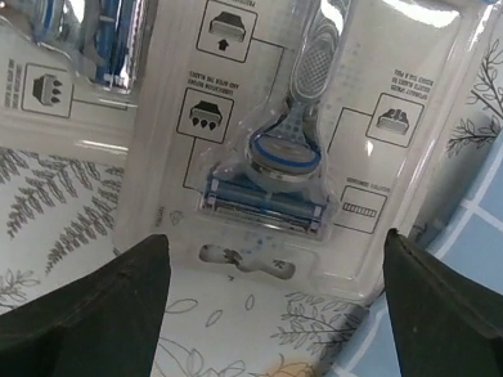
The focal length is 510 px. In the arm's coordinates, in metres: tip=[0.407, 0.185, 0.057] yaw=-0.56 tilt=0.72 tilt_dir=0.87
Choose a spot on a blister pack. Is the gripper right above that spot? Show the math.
Blister pack: at (327, 9)
Going straight down, the gripper lands at: (267, 224)
Gap right in the picture ≈ 0.015 m
Gap up in the picture ≈ 0.068 m
Picture right, in the arm's axes = (cos(yaw), sin(yaw)) = (cos(-0.56), sin(-0.56)) = (0.847, -0.531)
Picture up, in the arm's axes = (-sin(yaw), cos(yaw)) = (0.531, 0.847)
Move = gap right * picture right + gap up * picture up = 0.015 * (0.847, -0.531) + 0.068 * (0.531, 0.847) = (0.049, 0.050) m
Goal = tip + move = (0.407, 0.185) + (0.049, 0.050) = (0.456, 0.235) m
Distance to move = sqrt(0.049^2 + 0.050^2) = 0.070 m
Lined up (within 0.02 m)? 0.070 >= 0.02, so no
